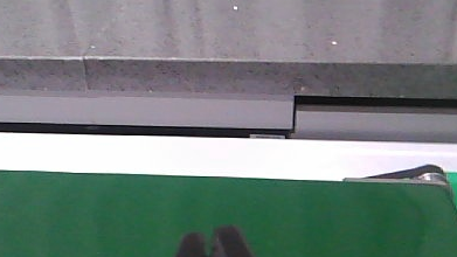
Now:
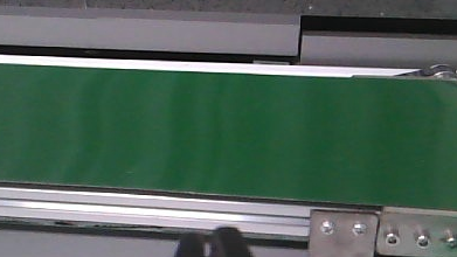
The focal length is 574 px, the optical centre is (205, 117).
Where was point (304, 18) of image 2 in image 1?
[297, 97]
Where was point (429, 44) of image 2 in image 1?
[418, 118]
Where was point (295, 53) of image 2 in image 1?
[290, 126]
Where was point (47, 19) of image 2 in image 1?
[49, 99]
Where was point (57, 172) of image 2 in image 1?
out of view
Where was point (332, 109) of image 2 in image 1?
[326, 221]
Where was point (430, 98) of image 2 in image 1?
[418, 206]
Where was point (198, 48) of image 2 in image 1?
[195, 123]
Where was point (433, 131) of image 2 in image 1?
[420, 248]
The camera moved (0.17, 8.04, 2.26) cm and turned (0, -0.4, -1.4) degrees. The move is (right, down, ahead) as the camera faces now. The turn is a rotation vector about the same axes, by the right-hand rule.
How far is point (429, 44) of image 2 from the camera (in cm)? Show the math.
Same point in image 1: (418, 118)
Lens distortion: small
With the camera's turn undone = (418, 118) rotated by (0, 0.4, 1.4) degrees = (422, 123)
Parallax in y = 123 - 44 = 79 px
Pixels from centre = 123 - 117 = 6 px
Depth = (focal length · move down - pixels from centre · move ahead) / parallax = (574 · 8.04 - 6 · 2.26) / 79 = (4614.96 - 13.56) / 79 = 4601.4 / 79 = 58.2 cm
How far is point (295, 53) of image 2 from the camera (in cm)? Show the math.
Same point in image 1: (290, 126)
Lens distortion: small
With the camera's turn undone = (290, 126) rotated by (0, 0.4, 1.4) degrees = (294, 128)
Parallax in y = 128 - 53 = 75 px
Pixels from centre = 128 - 117 = 11 px
Depth = (focal length · move down - pixels from centre · move ahead) / parallax = (574 · 8.04 - 11 · 2.26) / 75 = (4614.96 - 24.86) / 75 = 4590.1 / 75 = 61.2 cm
